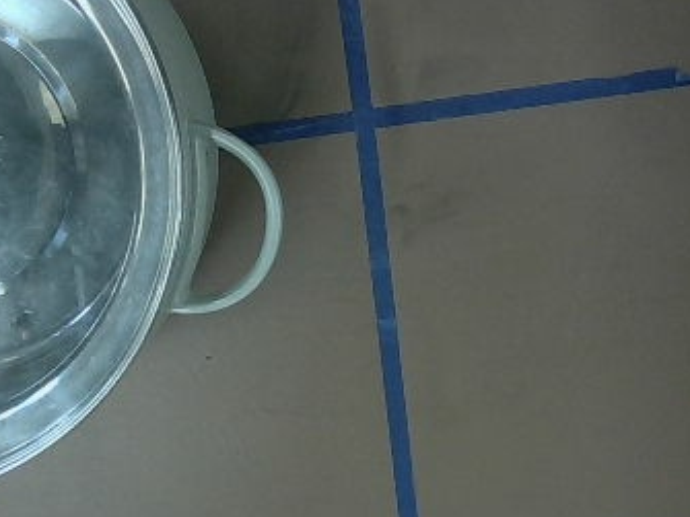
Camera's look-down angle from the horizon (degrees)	79
